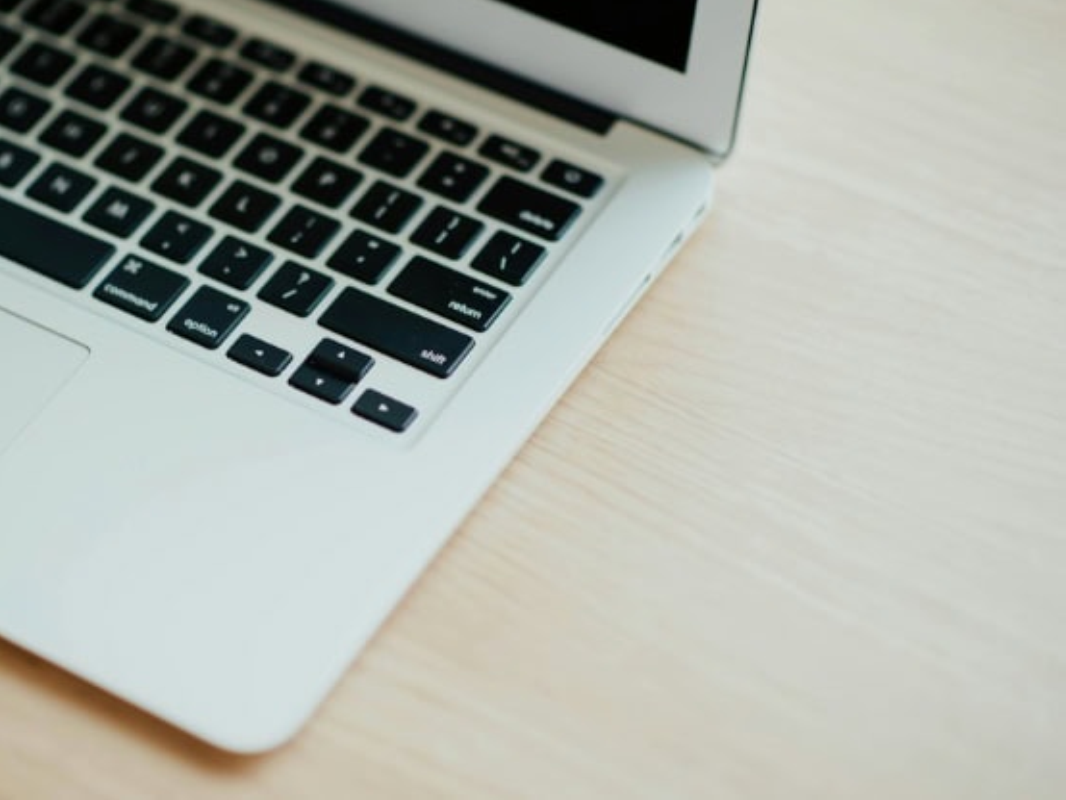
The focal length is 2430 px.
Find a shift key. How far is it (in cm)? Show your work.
Location: (397, 333)
Opposite edges: (329, 306), (462, 358)
Size in the image = √((462 - 329)² + (358 - 306)²) = 143 px
Real size ≈ 3.9 cm
Distance from the camera = focal length · real size / size in the image = 2430 · 3.9 / 143 = 66.3 cm
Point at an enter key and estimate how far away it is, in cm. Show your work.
Location: (449, 295)
Opposite edges: (397, 275), (499, 312)
Size in the image = √((499 - 397)² + (312 - 275)²) = 109 px
Real size ≈ 3.0 cm
Distance from the camera = focal length · real size / size in the image = 2430 · 3.0 / 109 = 66.9 cm
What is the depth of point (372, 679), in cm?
63.4
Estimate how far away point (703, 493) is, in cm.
66.4
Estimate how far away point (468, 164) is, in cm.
71.3
